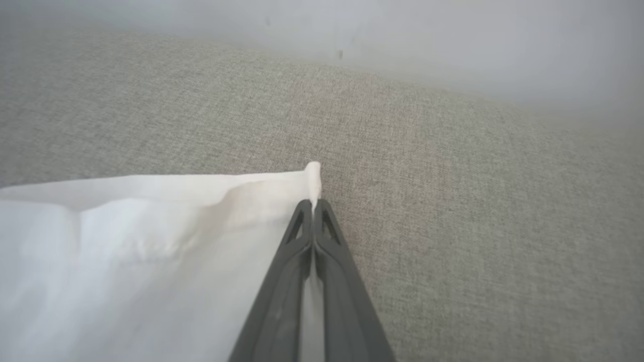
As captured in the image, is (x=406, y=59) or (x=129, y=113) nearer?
(x=129, y=113)

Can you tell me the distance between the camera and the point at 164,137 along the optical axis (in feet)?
0.402

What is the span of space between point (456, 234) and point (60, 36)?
29.2cm

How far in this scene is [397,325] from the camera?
90mm

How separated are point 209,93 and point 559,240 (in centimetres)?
19.7

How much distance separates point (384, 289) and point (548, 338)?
0.224 ft

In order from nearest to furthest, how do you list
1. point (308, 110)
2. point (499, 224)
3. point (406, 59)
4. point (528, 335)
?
1. point (528, 335)
2. point (499, 224)
3. point (308, 110)
4. point (406, 59)

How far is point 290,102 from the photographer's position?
0.469 feet

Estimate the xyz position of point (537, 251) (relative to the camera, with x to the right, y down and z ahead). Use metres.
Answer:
(0.100, 0.033, 0.109)

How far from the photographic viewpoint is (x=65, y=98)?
13.8 cm

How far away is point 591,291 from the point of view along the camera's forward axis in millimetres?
102

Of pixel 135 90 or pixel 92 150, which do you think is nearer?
pixel 92 150

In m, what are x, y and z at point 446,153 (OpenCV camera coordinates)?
(0.069, -0.015, 0.134)

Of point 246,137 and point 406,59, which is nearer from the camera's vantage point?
point 246,137

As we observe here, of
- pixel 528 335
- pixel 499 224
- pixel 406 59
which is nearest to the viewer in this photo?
pixel 528 335

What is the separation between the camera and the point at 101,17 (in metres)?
0.318

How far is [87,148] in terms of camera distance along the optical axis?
4.68 inches

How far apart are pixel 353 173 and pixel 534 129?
0.409 feet

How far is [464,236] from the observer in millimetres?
110

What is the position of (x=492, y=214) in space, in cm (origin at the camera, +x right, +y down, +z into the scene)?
(8.3, 1.7, 11.7)

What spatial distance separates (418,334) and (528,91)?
28.6 centimetres

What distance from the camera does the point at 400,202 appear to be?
116 millimetres

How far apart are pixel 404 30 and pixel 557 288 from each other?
235 mm
